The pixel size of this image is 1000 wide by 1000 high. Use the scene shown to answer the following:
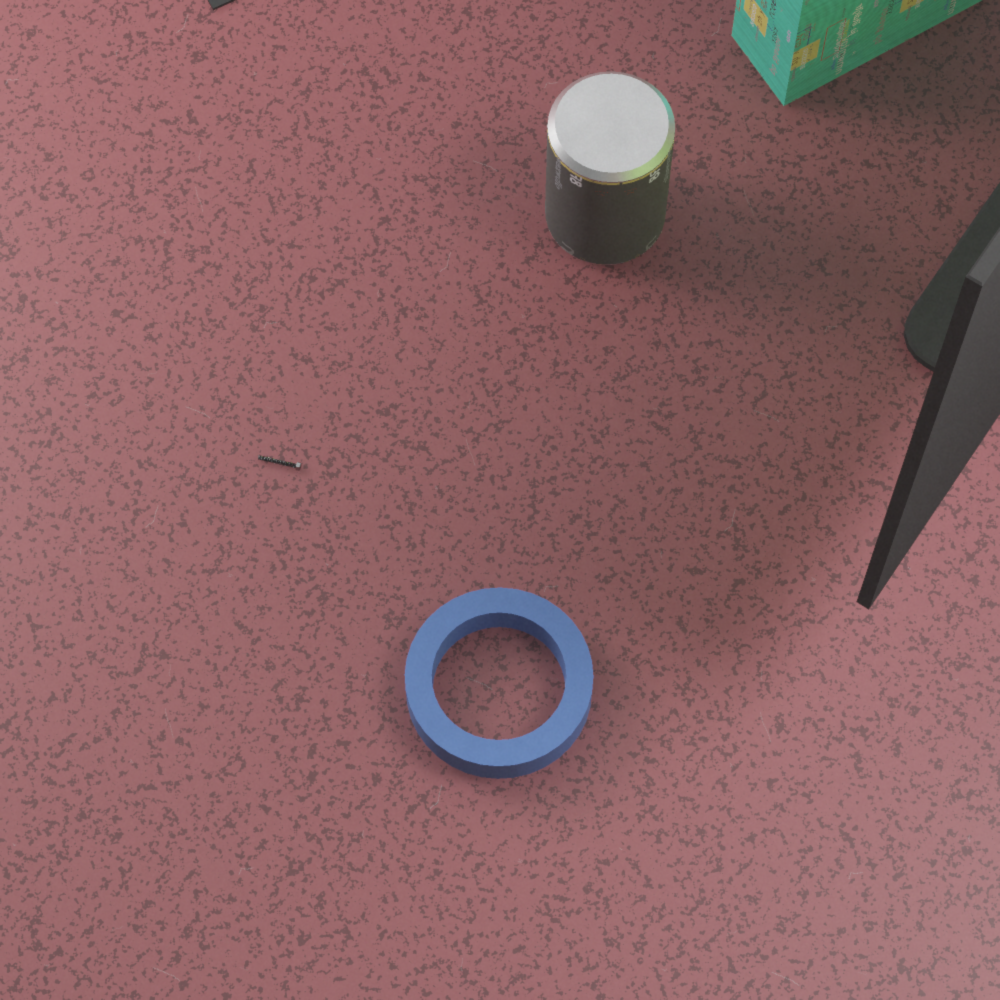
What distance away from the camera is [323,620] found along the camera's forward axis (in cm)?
158.2

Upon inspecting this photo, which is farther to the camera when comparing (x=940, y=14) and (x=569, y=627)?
(x=940, y=14)

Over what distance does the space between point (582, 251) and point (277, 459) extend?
22.5 centimetres

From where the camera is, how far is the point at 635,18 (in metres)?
1.740

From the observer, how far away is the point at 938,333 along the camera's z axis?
64.66 inches

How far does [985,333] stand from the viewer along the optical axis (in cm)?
122.6

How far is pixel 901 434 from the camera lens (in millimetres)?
1627

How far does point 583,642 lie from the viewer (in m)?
1.551

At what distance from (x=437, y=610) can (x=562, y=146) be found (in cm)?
27.7

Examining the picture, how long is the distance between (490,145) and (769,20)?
0.188 metres

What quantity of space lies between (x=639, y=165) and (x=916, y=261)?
8.12 inches

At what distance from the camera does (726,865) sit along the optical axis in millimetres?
1525

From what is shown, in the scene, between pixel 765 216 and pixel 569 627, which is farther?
pixel 765 216

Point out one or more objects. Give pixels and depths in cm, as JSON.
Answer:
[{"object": "can", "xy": [608, 167], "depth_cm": 157.2}]

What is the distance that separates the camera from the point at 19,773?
1.546 meters

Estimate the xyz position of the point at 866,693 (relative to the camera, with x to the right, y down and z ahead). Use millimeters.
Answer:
(209, 111, 1564)

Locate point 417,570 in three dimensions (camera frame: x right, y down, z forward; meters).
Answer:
(-0.048, 0.041, 1.594)
